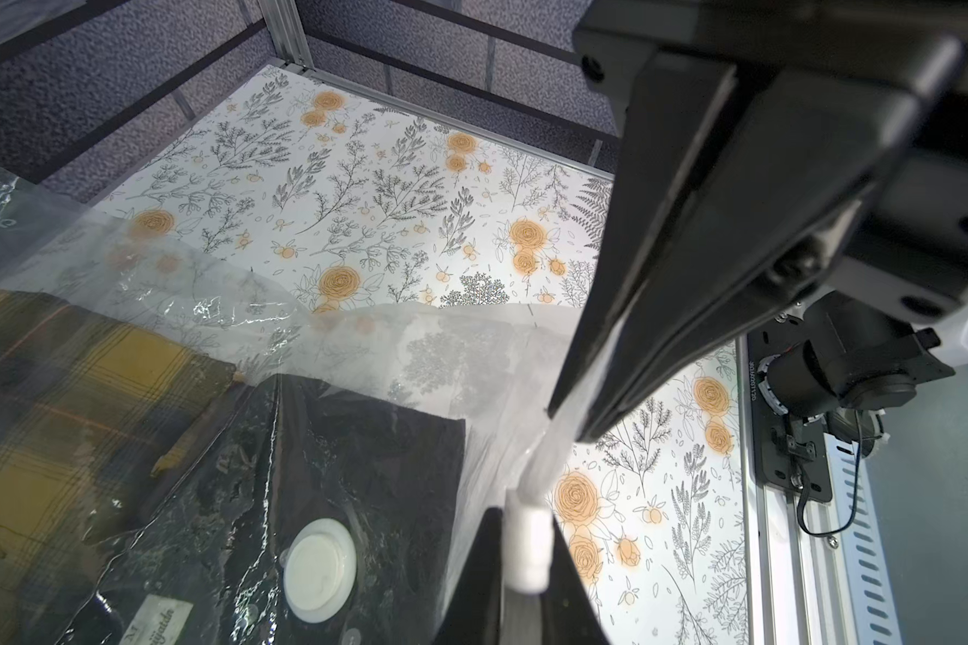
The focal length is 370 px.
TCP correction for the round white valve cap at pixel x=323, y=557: 12.1 centimeters left, 14.9 centimeters down
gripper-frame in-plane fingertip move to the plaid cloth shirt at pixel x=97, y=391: 28.2 centimeters left, 6.8 centimeters down
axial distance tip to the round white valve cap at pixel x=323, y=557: 8.3 centimeters
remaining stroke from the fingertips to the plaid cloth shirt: 13.9 centimeters
